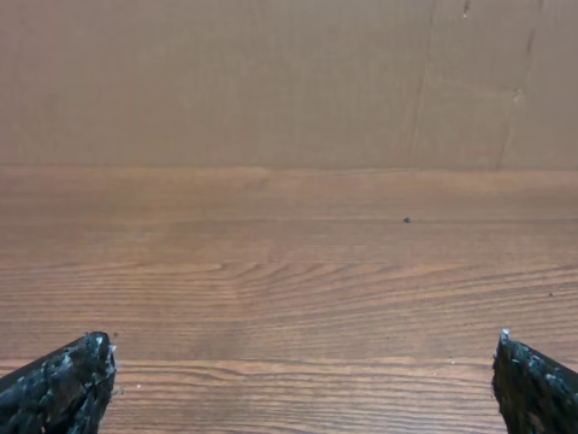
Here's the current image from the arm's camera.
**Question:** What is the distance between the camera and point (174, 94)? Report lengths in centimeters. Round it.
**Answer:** 59 cm.

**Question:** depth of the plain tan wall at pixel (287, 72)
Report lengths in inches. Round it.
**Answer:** Somewhere near 22 in.

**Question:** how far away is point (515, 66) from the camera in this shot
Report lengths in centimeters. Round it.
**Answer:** Somewhere near 54 cm.

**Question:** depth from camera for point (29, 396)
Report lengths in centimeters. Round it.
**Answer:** Somewhere near 7 cm.

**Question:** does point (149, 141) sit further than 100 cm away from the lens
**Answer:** No.

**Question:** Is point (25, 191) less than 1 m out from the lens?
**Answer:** Yes.

